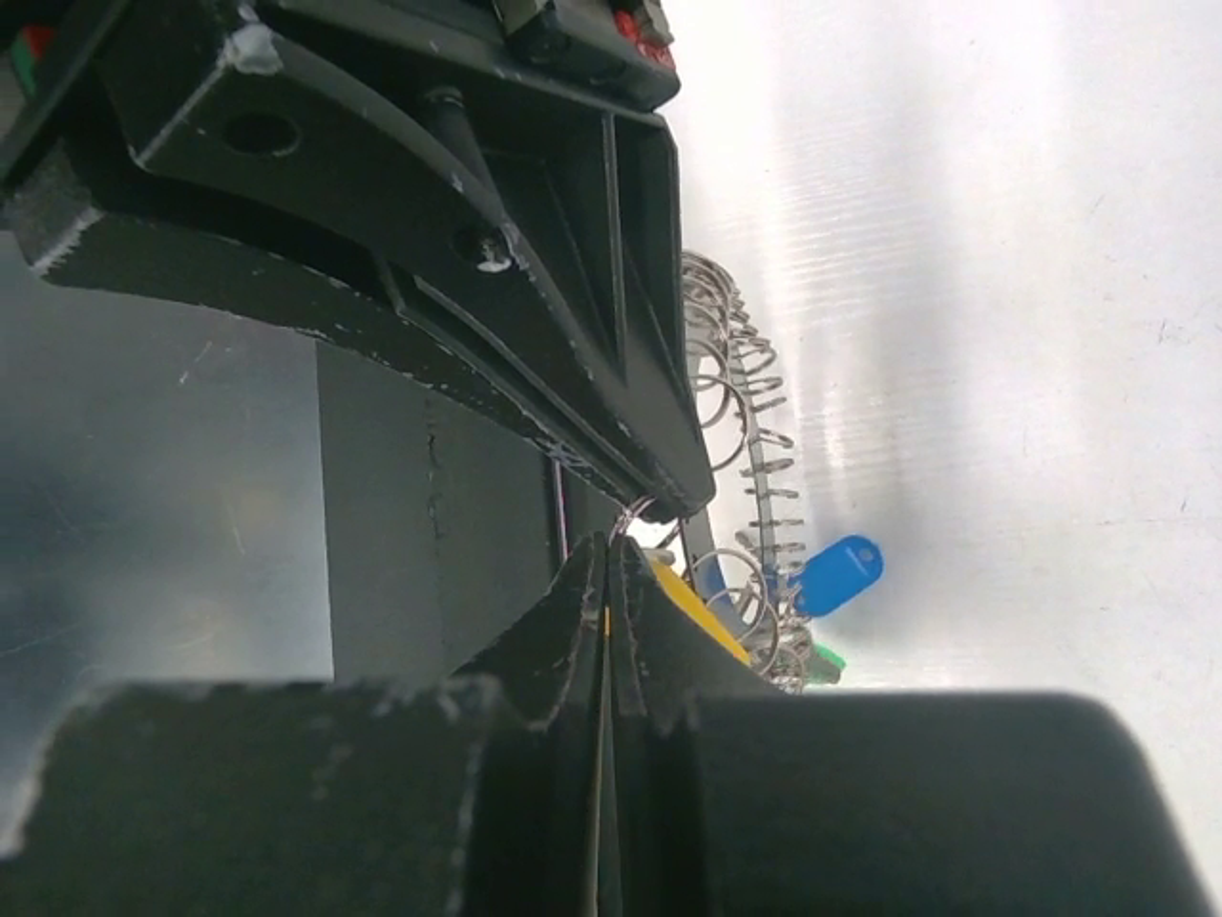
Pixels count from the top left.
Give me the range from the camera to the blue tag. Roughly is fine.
~31 cm
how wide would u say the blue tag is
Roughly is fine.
~2 cm
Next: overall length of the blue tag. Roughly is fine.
~4 cm
